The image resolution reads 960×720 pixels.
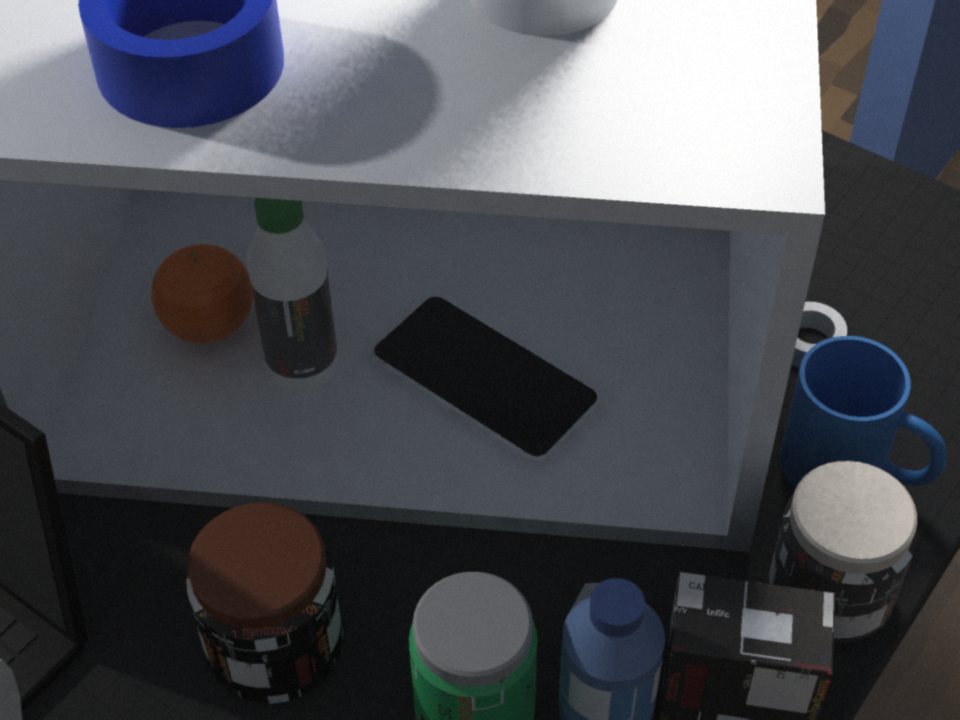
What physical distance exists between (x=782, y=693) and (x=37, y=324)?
0.53 m

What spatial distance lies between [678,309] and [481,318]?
0.469 feet

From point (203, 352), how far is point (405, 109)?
344 millimetres

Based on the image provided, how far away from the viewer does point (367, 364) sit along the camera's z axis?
44.10 inches

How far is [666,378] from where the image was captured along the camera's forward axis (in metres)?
1.11

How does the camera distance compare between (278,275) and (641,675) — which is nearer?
(641,675)

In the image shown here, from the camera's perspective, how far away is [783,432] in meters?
1.10

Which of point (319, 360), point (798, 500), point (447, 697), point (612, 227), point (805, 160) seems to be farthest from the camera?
point (612, 227)

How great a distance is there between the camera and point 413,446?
1074 mm

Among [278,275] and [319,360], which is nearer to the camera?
[278,275]

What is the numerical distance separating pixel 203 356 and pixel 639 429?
312mm

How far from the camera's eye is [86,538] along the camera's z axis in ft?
3.44

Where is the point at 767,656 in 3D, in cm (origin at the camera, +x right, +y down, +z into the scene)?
(16.1, 16.6, 88.8)

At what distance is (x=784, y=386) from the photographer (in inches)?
35.57

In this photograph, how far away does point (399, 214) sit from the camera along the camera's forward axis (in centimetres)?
121.4

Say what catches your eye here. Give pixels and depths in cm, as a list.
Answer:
- box [746,651]: 89.1 cm

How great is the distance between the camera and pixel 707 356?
1.12 metres

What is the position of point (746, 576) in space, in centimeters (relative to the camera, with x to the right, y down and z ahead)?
(17.2, 14.0, 102.5)
